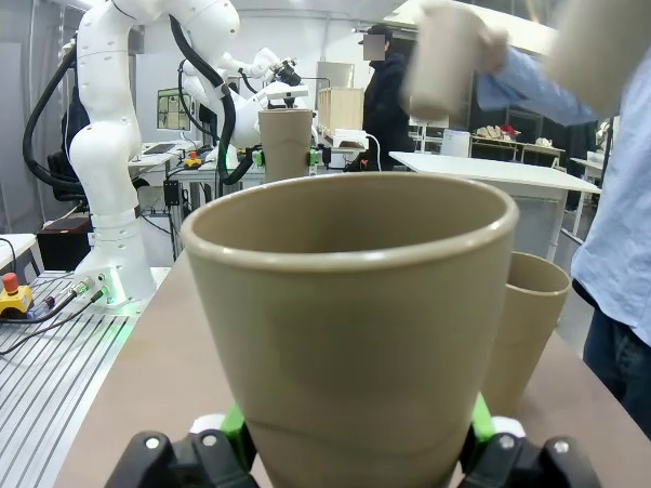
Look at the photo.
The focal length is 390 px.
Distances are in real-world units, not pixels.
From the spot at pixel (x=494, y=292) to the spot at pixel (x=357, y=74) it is 6525 mm.
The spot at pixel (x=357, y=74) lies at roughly 5943 mm from the camera.
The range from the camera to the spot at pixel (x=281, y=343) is 68 mm.
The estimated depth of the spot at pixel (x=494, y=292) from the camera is 72 mm.
